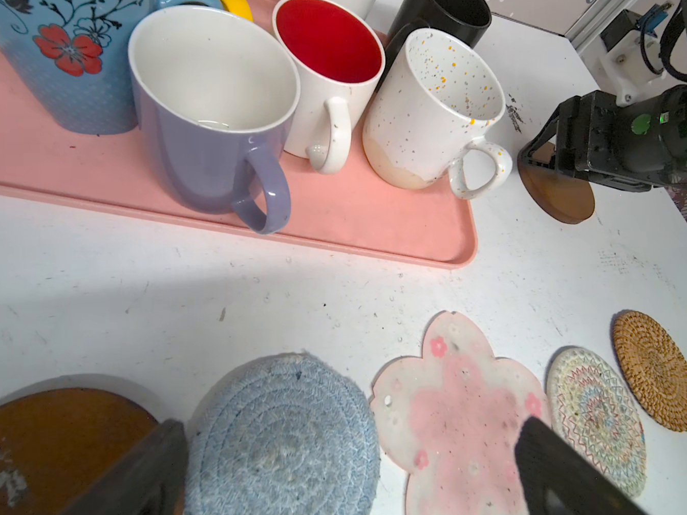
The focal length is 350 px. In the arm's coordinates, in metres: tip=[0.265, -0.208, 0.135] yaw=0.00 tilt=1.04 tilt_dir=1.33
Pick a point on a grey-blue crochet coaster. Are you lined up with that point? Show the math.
Grey-blue crochet coaster: at (284, 441)
Where the gripper would land if it went straight down: (263, 445)
Error right in the picture ≈ 0.012 m
Error up in the picture ≈ 0.002 m
Picture right, in the arm's axes = (cos(yaw), sin(yaw)) = (cos(0.00), sin(0.00)) = (1.000, 0.000)
Picture up, in the arm's axes = (-sin(yaw), cos(yaw)) = (0.000, 1.000)
Move = error right * picture right + error up * picture up = 0.012 * (1.000, 0.000) + 0.002 * (0.000, 1.000) = (0.012, 0.002) m
Target = tip + move = (0.265, -0.208) + (0.012, 0.002) = (0.277, -0.206) m
Distance to move = sqrt(0.012^2 + 0.002^2) = 0.012 m
Lined up (within 0.02 m)? 0.012 < 0.02, so yes
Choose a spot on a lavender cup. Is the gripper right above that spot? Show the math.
Lavender cup: at (216, 80)
Where the gripper would land if it went straight down: (263, 445)
Error right in the picture ≈ -0.063 m
Error up in the picture ≈ 0.201 m
Picture right, in the arm's axes = (cos(yaw), sin(yaw)) = (cos(0.00), sin(0.00)) = (1.000, 0.000)
Picture up, in the arm's axes = (-sin(yaw), cos(yaw)) = (0.000, 1.000)
Move = error right * picture right + error up * picture up = -0.063 * (1.000, 0.000) + 0.201 * (0.000, 1.000) = (-0.063, 0.201) m
Target = tip + move = (0.265, -0.208) + (-0.063, 0.201) = (0.202, -0.007) m
Distance to move = sqrt((-0.063)^2 + 0.201^2) = 0.211 m
Lined up (within 0.02 m)? 0.211 >= 0.02, so no
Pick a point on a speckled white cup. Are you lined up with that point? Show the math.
Speckled white cup: at (438, 106)
Where the gripper would land if it went straight down: (263, 445)
Error right in the picture ≈ 0.079 m
Error up in the picture ≈ 0.186 m
Picture right, in the arm's axes = (cos(yaw), sin(yaw)) = (cos(0.00), sin(0.00)) = (1.000, 0.000)
Picture up, in the arm's axes = (-sin(yaw), cos(yaw)) = (0.000, 1.000)
Move = error right * picture right + error up * picture up = 0.079 * (1.000, 0.000) + 0.186 * (0.000, 1.000) = (0.079, 0.186) m
Target = tip + move = (0.265, -0.208) + (0.079, 0.186) = (0.344, -0.022) m
Distance to move = sqrt(0.079^2 + 0.186^2) = 0.202 m
Lined up (within 0.02 m)? 0.202 >= 0.02, so no
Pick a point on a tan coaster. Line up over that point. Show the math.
Tan coaster: at (653, 362)
Where the gripper would land if it went straight down: (263, 445)
Error right in the picture ≈ 0.383 m
Error up in the picture ≈ 0.067 m
Picture right, in the arm's axes = (cos(yaw), sin(yaw)) = (cos(0.00), sin(0.00)) = (1.000, 0.000)
Picture up, in the arm's axes = (-sin(yaw), cos(yaw)) = (0.000, 1.000)
Move = error right * picture right + error up * picture up = 0.383 * (1.000, 0.000) + 0.067 * (0.000, 1.000) = (0.383, 0.067) m
Target = tip + move = (0.265, -0.208) + (0.383, 0.067) = (0.648, -0.141) m
Distance to move = sqrt(0.383^2 + 0.067^2) = 0.389 m
Already lined up (within 0.02 m)? 0.389 >= 0.02, so no
